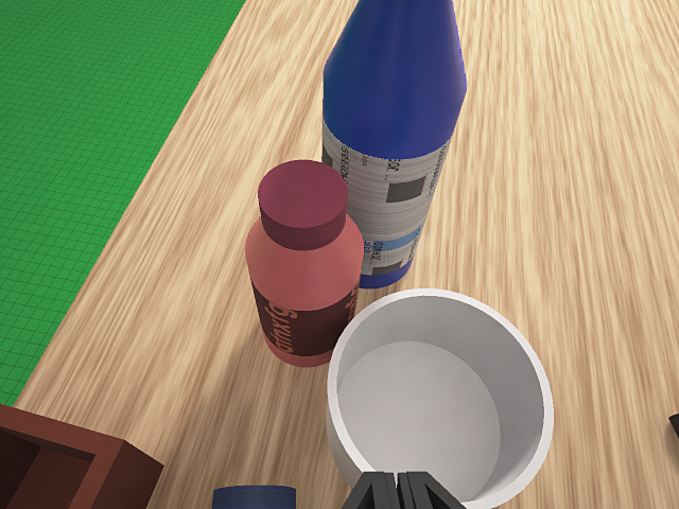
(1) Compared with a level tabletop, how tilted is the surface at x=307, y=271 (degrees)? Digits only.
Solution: 64
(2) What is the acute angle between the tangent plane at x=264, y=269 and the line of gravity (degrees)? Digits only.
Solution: 26
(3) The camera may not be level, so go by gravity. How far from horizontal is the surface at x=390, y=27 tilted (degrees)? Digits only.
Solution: 67
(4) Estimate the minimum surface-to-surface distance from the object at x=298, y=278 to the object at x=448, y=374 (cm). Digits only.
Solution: 0.5
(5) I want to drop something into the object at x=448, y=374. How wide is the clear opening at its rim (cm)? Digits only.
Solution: 7.7
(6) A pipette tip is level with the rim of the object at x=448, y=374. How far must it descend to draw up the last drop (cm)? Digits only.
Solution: 4.7
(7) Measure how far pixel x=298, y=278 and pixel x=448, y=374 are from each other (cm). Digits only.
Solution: 10.4
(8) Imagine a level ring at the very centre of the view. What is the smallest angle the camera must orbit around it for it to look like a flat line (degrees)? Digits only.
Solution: 56
